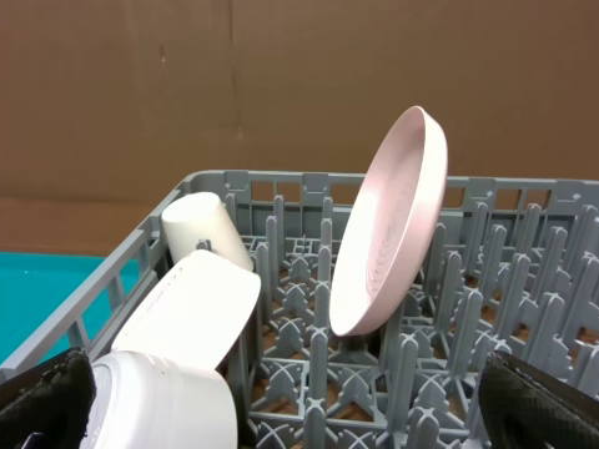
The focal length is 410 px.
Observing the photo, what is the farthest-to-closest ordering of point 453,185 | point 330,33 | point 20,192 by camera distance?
point 20,192
point 330,33
point 453,185

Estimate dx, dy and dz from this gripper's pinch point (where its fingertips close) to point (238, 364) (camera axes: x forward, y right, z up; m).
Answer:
(0.163, -0.035, -0.055)

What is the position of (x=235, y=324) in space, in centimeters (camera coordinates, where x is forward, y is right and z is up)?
(24.6, -3.9, -6.1)

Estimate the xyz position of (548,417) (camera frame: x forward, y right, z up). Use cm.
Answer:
(7.3, 4.4, -3.4)

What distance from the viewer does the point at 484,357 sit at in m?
0.32

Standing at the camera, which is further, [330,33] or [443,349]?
[330,33]

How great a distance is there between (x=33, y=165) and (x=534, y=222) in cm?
74.8

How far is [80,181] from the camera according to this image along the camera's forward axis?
665 millimetres

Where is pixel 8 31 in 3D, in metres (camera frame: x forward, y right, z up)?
(0.572, -0.428, 0.283)

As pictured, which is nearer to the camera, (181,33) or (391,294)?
(391,294)

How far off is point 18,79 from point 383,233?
1.994ft

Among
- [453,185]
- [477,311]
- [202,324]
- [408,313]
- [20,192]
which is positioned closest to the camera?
[202,324]

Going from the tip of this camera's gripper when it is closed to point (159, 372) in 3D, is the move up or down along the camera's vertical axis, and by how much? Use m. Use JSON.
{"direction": "down", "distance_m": 0.027}

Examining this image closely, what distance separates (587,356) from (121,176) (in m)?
0.63

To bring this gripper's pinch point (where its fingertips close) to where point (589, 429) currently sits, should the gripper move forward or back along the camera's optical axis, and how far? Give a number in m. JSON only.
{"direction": "back", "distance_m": 0.031}

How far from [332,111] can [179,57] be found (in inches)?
8.96

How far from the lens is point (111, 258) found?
0.31 metres

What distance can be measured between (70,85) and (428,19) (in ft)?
1.70

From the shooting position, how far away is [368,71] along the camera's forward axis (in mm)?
538

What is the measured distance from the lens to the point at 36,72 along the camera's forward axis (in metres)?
0.59

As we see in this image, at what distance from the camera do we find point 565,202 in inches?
18.18

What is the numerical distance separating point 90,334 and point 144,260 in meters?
0.09

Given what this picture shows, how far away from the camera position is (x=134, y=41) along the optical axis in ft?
1.82

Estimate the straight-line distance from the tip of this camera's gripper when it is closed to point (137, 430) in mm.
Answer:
84

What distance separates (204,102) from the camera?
1.909 feet

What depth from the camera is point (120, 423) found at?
14.5 centimetres

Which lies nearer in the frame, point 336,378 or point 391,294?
point 391,294
